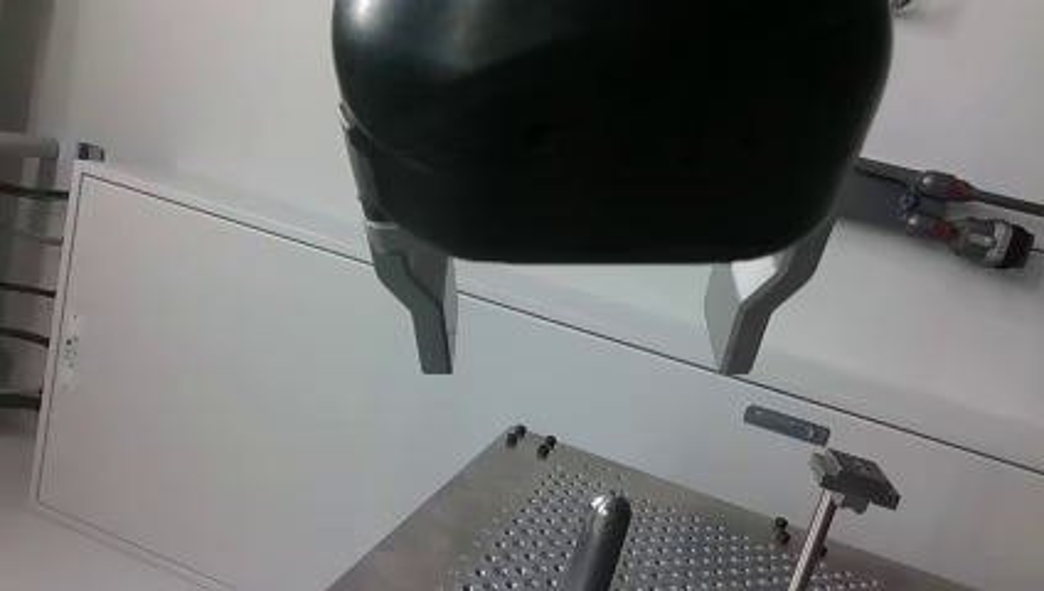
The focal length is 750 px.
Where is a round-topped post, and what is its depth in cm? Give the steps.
Position in the image: (597, 542)
Opposite edges: (581, 538), (618, 550)
Apparent size = √((618 − 581)² + (550 − 538)²) = 39 px
Physical size ≈ 1.0 cm
Distance = focal length × physical size / apparent size = 750 × 1.0 / 39 = 19.2 cm
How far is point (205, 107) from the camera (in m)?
1.539
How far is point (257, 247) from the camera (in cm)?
127.5
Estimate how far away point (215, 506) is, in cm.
137.3
